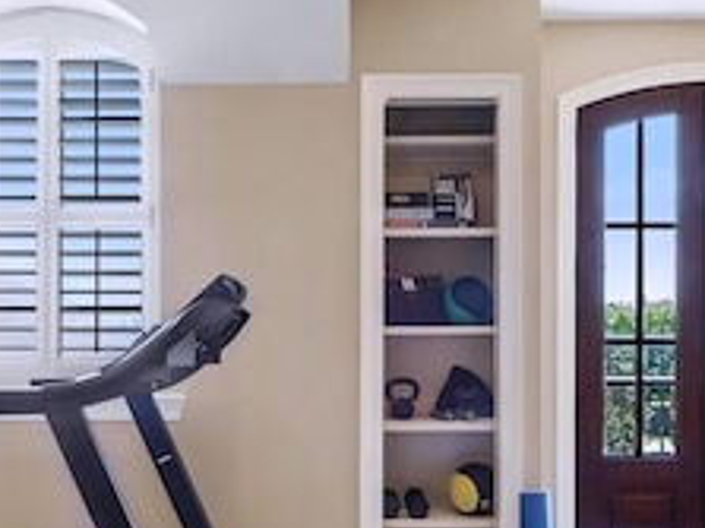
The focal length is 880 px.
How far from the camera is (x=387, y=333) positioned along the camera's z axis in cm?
363

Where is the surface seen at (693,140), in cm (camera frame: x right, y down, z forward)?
(157, -55, 412)

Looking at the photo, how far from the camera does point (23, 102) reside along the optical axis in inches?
147

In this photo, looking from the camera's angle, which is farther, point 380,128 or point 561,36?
point 561,36

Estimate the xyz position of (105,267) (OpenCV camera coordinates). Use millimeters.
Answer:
(-1012, 28, 3636)

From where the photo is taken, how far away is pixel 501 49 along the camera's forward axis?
363cm

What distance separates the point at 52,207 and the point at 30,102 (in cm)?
45

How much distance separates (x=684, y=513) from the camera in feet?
12.9

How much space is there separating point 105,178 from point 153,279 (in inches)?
18.6

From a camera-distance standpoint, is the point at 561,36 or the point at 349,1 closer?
the point at 349,1

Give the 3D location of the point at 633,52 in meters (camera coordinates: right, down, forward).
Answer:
(1.30, -0.95, 4.19)

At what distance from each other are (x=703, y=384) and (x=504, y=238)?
130 centimetres

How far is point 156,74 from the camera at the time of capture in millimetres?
3623

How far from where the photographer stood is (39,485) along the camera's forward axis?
137 inches

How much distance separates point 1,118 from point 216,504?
1.83 m

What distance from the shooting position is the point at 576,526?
392 cm

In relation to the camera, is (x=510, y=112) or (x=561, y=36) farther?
(x=561, y=36)

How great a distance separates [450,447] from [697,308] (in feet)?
4.33

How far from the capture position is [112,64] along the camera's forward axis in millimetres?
3717

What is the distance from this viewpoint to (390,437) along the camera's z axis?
3.76 meters

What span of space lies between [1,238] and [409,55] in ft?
6.01
